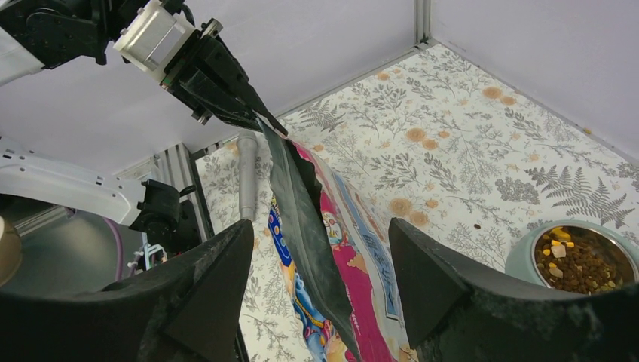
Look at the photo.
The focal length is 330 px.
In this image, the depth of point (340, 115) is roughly 77.7 centimetres.
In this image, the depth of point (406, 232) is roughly 12.2 centimetres.
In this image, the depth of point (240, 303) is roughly 12.6 centimetres.
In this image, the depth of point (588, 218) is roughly 50.4 centimetres.
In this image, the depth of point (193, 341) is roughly 8.2 centimetres.
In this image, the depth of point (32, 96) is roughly 64.3 centimetres.
